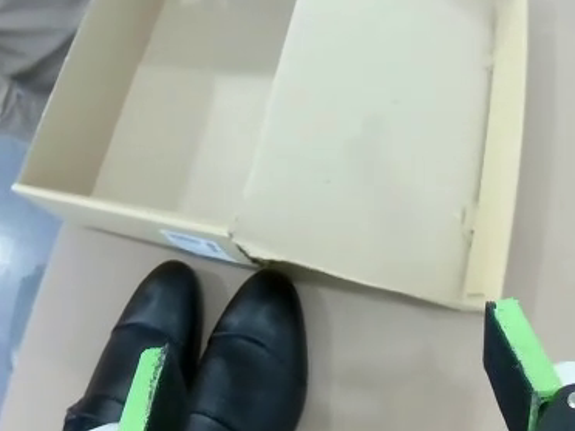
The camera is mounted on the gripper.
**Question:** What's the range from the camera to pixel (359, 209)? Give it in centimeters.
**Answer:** It's 43.5cm away.

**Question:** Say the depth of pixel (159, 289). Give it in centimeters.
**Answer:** Depth: 48.6cm.

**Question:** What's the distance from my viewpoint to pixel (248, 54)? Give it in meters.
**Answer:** Approximately 0.583m.

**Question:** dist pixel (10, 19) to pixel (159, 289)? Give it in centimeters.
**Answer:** It comes to 40.7cm.

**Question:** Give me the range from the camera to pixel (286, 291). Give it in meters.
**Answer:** 0.476m from the camera.

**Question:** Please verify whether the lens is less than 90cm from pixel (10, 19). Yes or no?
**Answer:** Yes

